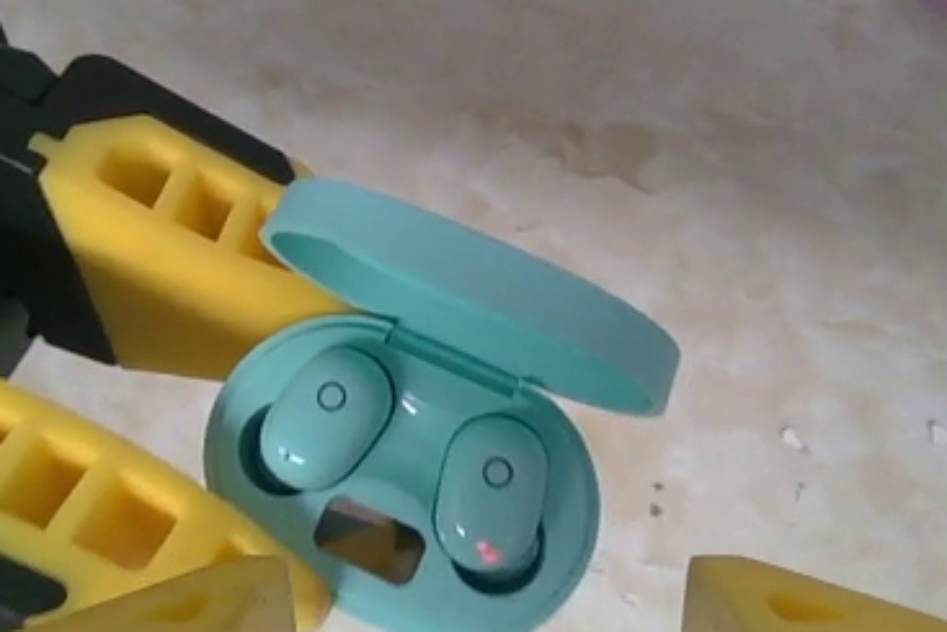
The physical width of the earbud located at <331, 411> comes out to 2.1 cm.
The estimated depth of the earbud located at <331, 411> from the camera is 14.2 cm.
